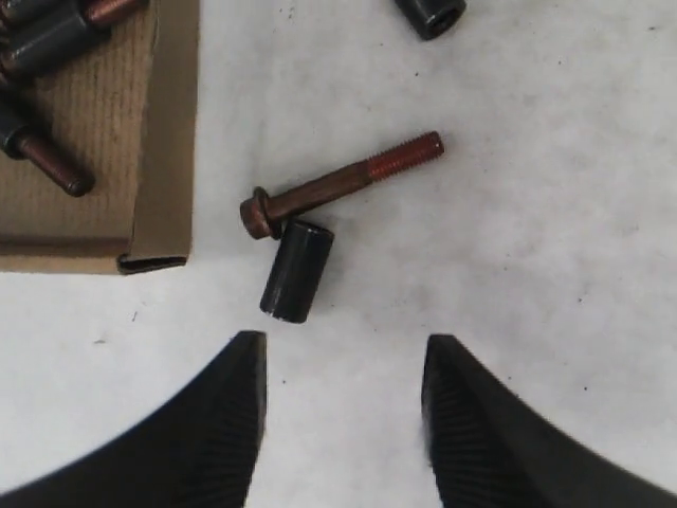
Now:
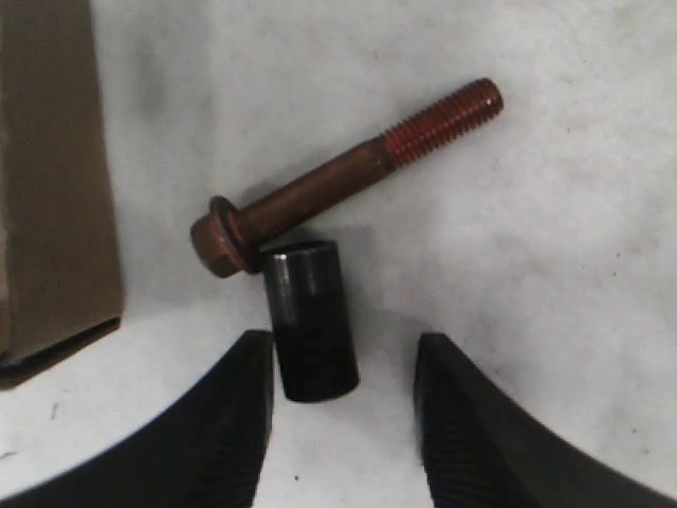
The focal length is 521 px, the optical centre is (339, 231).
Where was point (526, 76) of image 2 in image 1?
[463, 133]
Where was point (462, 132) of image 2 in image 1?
[417, 164]
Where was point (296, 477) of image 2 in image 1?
[284, 381]
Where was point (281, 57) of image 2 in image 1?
[311, 103]
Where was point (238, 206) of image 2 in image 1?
[270, 195]
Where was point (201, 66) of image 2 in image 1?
[260, 103]
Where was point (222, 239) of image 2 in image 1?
[259, 214]
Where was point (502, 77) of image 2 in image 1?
[447, 131]
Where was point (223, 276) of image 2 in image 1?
[256, 238]
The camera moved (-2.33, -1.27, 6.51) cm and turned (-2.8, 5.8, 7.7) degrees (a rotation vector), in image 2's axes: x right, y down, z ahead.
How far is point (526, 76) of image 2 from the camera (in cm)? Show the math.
In image 1: (463, 133)
Lens distortion: small
Without the rotation = (463, 133) rotated by (2.8, -5.8, -7.7) degrees = (394, 96)
Parallax in x = 394 − 526 = -132 px
Pixels from centre = 394 − 339 = 55 px
Depth = (focal length × move right − pixels from centre × move ahead) / parallax = (521 × (-2.33) − 55 × 6.51) / (-132) = (-1213.93 − 358.05) / (-132) = -1571.98 / (-132) = 11.9 cm
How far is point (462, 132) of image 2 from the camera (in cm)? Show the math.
In image 1: (417, 164)
Lens distortion: small
Without the rotation = (417, 164) rotated by (2.8, -5.8, -7.7) degrees = (353, 132)
Parallax in x = 353 − 462 = -109 px
Pixels from centre = 353 − 339 = 14 px
Depth = (focal length × move right − pixels from centre × move ahead) / parallax = (521 × (-2.33) − 14 × 6.51) / (-109) = (-1213.93 − 91.14) / (-109) = -1305.07 / (-109) = 12.0 cm
